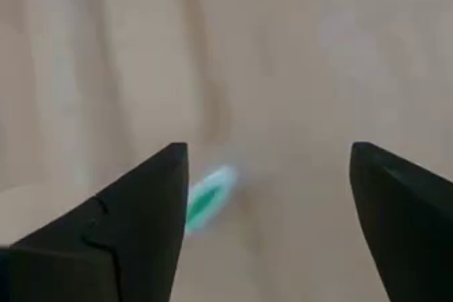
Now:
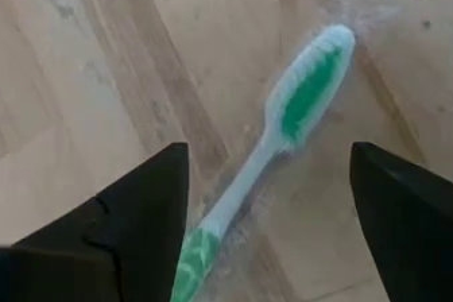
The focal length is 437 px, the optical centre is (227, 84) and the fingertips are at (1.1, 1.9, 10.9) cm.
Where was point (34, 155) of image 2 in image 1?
[24, 195]
